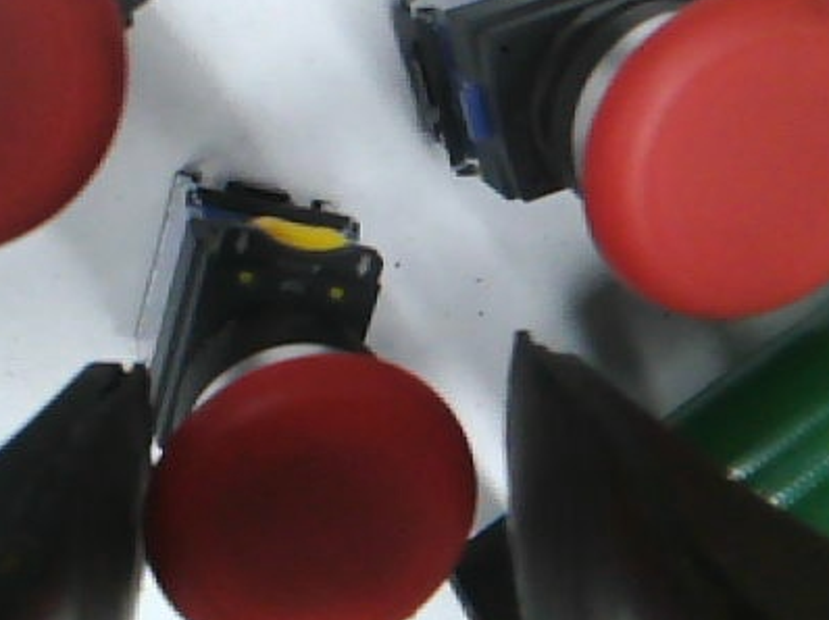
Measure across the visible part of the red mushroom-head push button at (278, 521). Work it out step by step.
Real span ≈ 3.8 cm
Opposite edges: (159, 581), (461, 430)
Apparent span = √((461 - 159)² + (581 - 430)²) = 338 px
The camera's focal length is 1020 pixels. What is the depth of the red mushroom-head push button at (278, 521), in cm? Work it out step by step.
Distance from the camera = focal length · real span / apparent span = 1020 · 3.8 / 338 = 11.5 cm
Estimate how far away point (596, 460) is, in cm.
9.7
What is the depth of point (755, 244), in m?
0.115
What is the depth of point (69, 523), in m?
0.090
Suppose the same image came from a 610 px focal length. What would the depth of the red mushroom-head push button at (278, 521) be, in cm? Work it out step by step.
Distance from the camera = focal length · real span / apparent span = 610 · 3.8 / 338 = 6.9 cm
